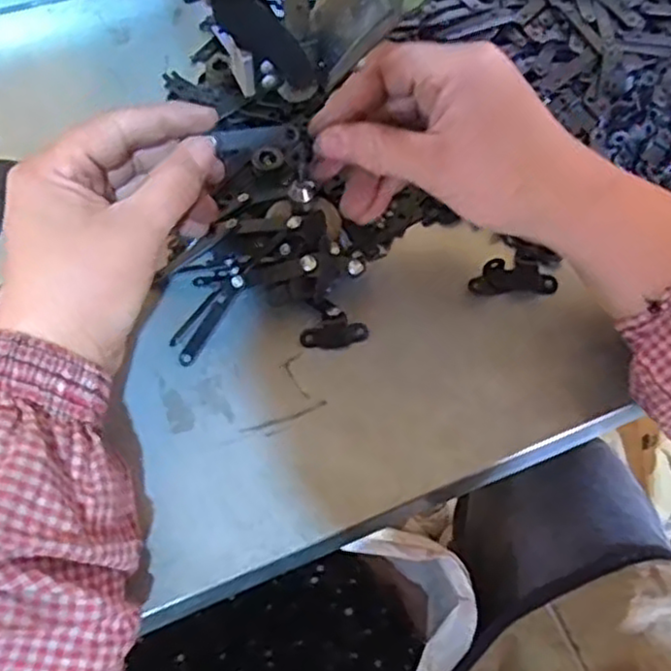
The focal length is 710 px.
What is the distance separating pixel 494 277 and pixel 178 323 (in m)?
0.166

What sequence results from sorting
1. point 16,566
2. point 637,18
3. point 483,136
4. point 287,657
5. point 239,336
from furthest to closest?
point 287,657, point 637,18, point 239,336, point 483,136, point 16,566

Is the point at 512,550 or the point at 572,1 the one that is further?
the point at 512,550

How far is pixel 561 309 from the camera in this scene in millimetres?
368

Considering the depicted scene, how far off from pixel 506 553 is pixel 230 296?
1.013ft

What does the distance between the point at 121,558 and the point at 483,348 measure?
197 millimetres

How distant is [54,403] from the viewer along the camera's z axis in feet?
0.879

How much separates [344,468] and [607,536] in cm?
26.7

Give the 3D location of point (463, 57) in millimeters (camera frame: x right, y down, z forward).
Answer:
(53, -115, 295)

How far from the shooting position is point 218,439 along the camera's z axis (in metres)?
0.333

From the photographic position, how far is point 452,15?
0.449 meters

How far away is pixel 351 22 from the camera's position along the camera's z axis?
0.885 feet

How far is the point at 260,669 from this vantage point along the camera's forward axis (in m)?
0.655

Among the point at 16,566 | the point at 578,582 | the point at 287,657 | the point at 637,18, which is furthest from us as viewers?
the point at 287,657

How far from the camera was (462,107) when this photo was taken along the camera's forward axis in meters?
0.295

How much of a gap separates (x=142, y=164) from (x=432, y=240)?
0.159 m

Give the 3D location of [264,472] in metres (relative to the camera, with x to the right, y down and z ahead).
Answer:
(-0.033, 0.063, 0.326)

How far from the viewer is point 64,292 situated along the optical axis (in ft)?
0.894

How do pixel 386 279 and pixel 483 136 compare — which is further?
pixel 386 279

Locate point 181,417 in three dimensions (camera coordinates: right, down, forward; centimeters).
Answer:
(-7.3, 3.9, 33.8)

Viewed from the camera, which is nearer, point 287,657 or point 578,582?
point 578,582

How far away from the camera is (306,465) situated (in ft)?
1.081

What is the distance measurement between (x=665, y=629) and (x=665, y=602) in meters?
0.017
